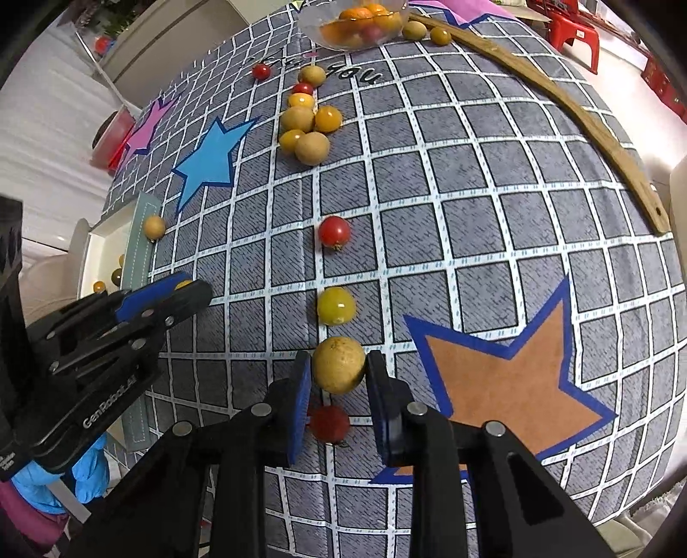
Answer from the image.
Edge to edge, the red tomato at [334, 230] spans 0.020 m.
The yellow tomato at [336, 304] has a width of 0.022 m.
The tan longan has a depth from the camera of 0.110 m.
